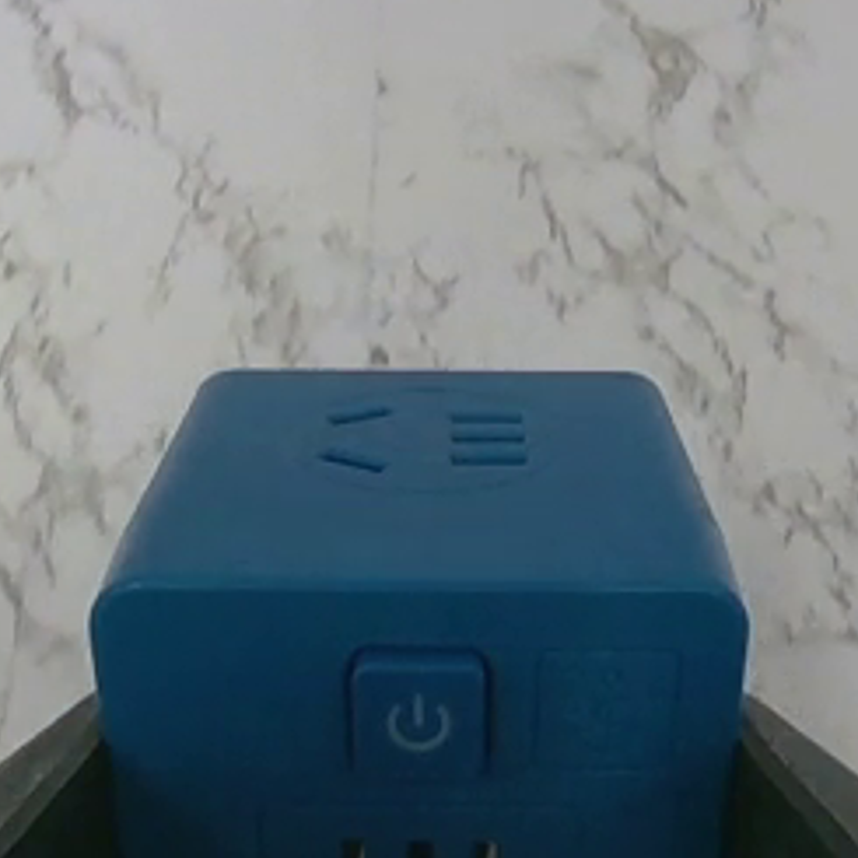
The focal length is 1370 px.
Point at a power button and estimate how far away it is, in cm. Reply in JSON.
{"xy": [421, 702], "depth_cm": 12.3}
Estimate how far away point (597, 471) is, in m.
0.143
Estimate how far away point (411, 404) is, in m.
0.161
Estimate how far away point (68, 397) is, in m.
0.291
